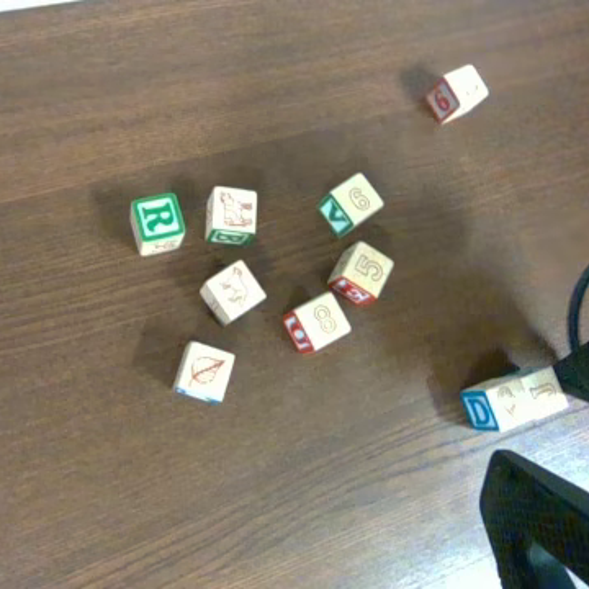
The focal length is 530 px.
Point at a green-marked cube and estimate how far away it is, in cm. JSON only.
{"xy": [156, 220], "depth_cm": 34.8}
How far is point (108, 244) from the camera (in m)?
0.37
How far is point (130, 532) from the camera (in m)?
0.33
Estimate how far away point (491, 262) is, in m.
0.43
